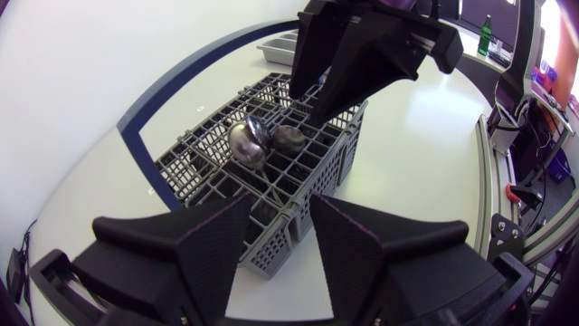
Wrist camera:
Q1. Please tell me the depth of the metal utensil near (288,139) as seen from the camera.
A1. Roughly 173 mm

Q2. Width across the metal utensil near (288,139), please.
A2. Roughly 29 mm

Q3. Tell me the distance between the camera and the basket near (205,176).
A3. Roughly 167 mm

